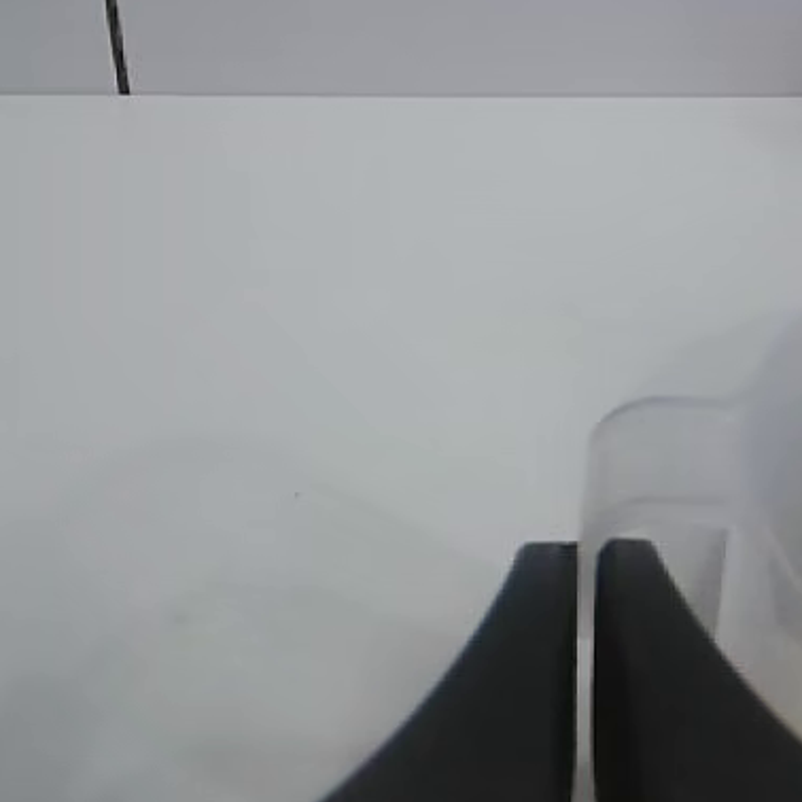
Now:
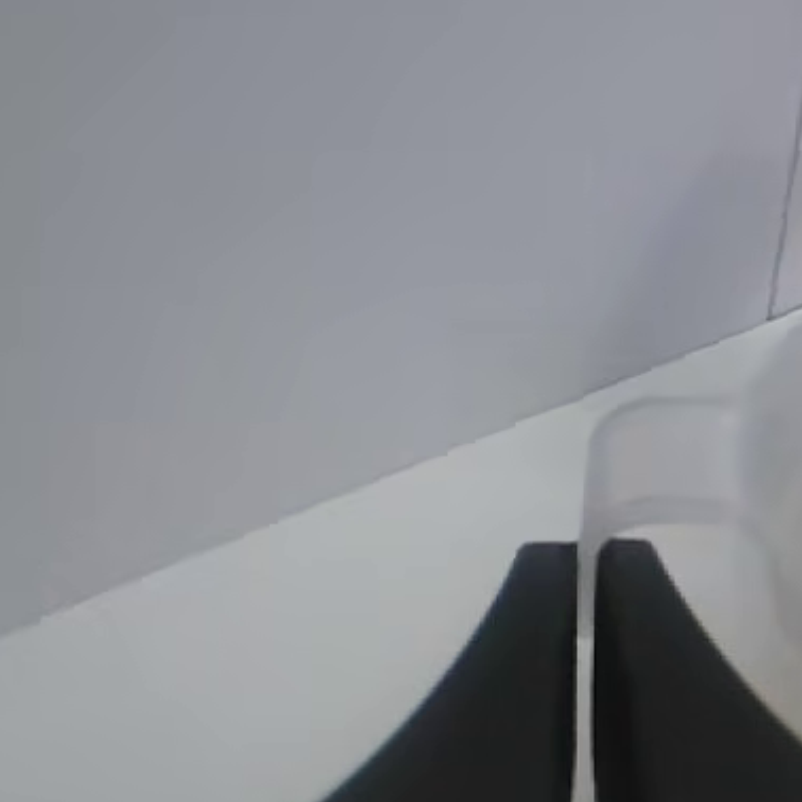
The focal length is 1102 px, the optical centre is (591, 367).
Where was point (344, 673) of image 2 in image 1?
[511, 238]
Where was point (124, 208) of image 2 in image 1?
out of view
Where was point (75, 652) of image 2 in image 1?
[241, 136]
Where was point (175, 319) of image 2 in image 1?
out of view
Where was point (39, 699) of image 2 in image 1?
[196, 161]
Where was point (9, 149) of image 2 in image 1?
out of view
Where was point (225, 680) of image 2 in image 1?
[388, 205]
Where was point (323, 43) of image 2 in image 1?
out of view
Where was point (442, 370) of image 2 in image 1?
out of view
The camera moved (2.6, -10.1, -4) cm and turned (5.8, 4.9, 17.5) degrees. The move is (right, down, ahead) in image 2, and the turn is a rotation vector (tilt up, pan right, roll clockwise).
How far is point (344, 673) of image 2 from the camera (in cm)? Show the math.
Same point in image 1: (511, 238)
Lens distortion: small
Without the rotation = (511, 238) rotated by (-5.8, -4.9, -17.5) degrees = (399, 392)
Parallax in y = 392 − 673 = -281 px
Pixels from centre = 392 − 367 = 25 px
Depth = (focal length × move down − pixels from centre × move ahead) / parallax = (1102 × (-10.1) − 25 × (-4)) / (-281) = (-11130.2 − (-100)) / (-281) = -11030.2 / (-281) = 39.3 cm
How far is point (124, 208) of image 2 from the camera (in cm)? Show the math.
Same point in image 1: out of view, so can't triangulate
Depth by eye ≈ 35.1 cm
